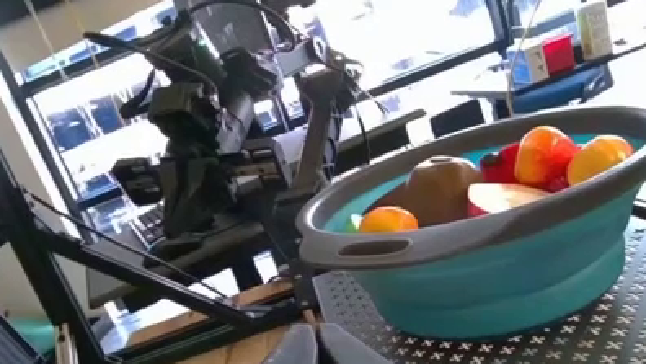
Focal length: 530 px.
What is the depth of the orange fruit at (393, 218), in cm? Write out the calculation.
Real size ≈ 2.6 cm
Edge pixels: (360, 221), (415, 217)
Size in pixels = sqrt((415 - 360)^2 + (221 - 217)^2) = 55 px
Depth = focal length * real size / size in pixels = 530 * 2.6 / 55 = 25.1 cm
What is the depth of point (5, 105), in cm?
323.9
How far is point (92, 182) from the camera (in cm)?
347.0
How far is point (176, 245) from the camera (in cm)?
101.8
